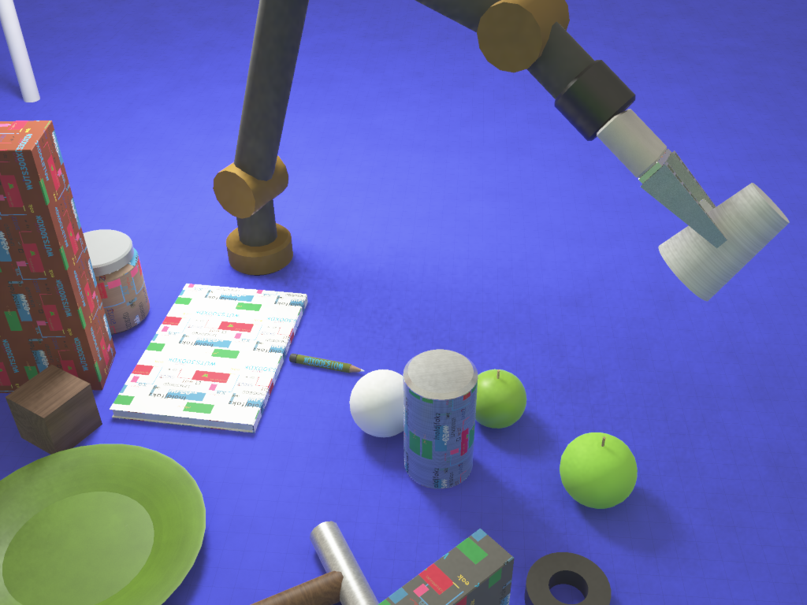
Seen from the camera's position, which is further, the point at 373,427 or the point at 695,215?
the point at 373,427

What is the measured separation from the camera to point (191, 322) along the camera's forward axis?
0.987 meters

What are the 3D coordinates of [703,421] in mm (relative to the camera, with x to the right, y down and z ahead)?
(306, 121, 870)

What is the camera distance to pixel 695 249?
761mm

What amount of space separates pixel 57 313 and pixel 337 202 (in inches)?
18.83

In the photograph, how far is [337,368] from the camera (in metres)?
0.929

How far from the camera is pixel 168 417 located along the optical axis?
870 millimetres

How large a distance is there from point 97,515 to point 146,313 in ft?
0.967

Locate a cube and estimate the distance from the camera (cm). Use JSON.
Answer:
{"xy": [54, 410], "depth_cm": 81.0}

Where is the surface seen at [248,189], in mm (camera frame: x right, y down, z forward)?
(-182, -133, 1003)

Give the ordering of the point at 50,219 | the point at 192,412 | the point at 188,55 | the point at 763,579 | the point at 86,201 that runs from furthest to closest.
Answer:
the point at 188,55 → the point at 86,201 → the point at 192,412 → the point at 50,219 → the point at 763,579

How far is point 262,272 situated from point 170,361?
0.632ft

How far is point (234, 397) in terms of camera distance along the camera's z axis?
0.886 meters

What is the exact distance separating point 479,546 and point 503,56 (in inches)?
17.00

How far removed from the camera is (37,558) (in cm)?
73.8

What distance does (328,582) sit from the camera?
0.691 m

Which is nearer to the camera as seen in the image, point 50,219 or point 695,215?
point 695,215

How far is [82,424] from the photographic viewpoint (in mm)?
848

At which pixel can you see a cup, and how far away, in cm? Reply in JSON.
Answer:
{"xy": [741, 232], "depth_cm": 74.4}
